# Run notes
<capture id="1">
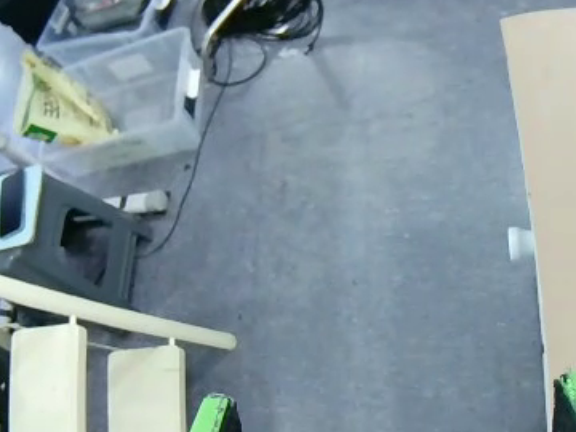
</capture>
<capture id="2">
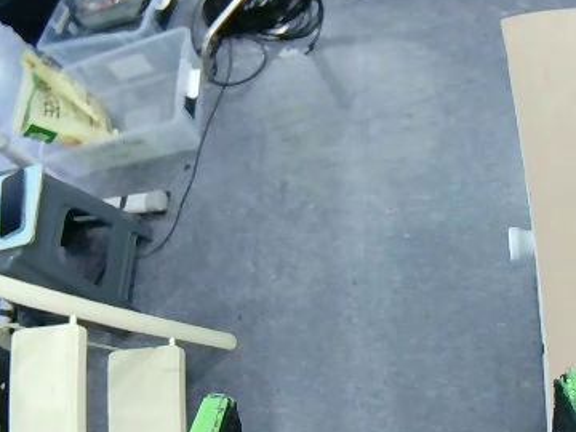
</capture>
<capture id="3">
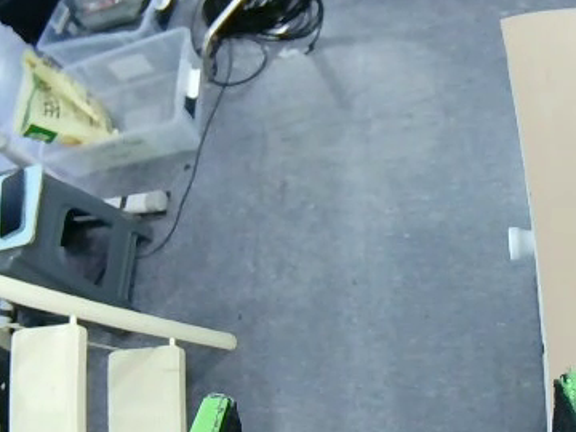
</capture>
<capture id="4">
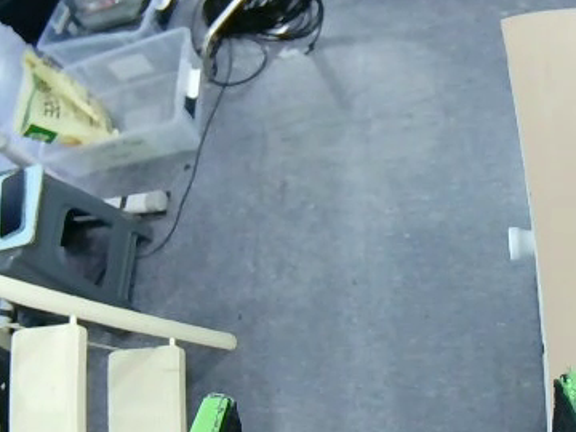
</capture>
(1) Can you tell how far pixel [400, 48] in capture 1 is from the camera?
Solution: Roughly 161 cm.
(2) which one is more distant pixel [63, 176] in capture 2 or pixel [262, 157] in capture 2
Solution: Pixel [63, 176] in capture 2.
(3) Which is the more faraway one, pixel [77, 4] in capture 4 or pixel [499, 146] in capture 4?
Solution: Pixel [77, 4] in capture 4.
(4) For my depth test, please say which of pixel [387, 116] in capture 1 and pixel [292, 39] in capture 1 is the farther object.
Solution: Pixel [292, 39] in capture 1.
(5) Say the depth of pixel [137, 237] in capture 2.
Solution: Roughly 168 cm.
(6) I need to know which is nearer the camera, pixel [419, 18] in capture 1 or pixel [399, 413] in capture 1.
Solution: Pixel [399, 413] in capture 1.
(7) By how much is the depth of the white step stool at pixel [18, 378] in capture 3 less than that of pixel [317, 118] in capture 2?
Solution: 48 cm.
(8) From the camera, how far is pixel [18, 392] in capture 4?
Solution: Roughly 111 cm.
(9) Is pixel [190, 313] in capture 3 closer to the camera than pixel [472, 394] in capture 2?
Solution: Nope.
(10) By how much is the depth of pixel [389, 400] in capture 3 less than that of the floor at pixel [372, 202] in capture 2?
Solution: 20 cm.
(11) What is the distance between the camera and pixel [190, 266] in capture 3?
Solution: Roughly 157 cm.
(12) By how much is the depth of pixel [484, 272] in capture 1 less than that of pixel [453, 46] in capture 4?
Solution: 27 cm.
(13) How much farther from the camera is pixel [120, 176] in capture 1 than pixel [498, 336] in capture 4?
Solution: 59 cm.
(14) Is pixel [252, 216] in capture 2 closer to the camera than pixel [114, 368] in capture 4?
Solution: Nope.
